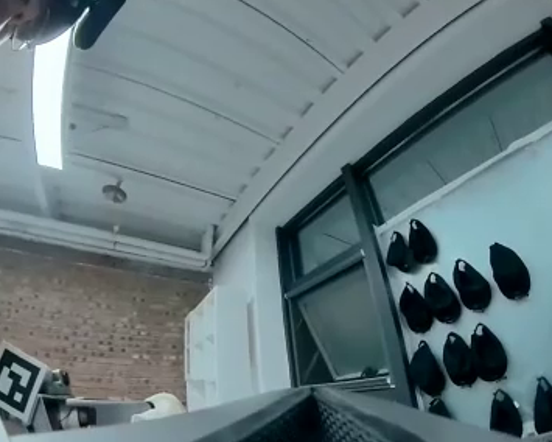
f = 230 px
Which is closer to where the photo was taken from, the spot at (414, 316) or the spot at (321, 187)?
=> the spot at (414, 316)
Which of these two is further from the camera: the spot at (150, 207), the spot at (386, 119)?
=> the spot at (150, 207)
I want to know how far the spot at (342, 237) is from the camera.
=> approximately 1.84 m
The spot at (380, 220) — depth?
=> approximately 1.55 m
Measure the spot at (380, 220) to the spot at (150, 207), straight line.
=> approximately 2.27 m
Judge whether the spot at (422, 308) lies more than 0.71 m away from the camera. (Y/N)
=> Y
